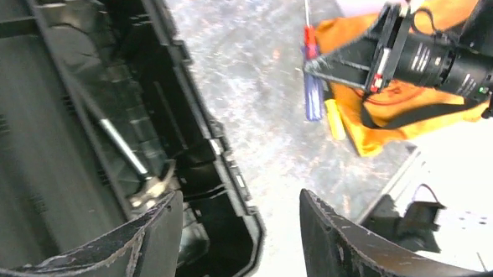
Prompt: Quick one: lateral offset from the jaws to the blue-and-red screwdriver?
Response: Right 9 cm.

Prompt: What forward distance along the approach axis separates the fingertips from the blue-and-red screwdriver?
Response: About 24 cm.

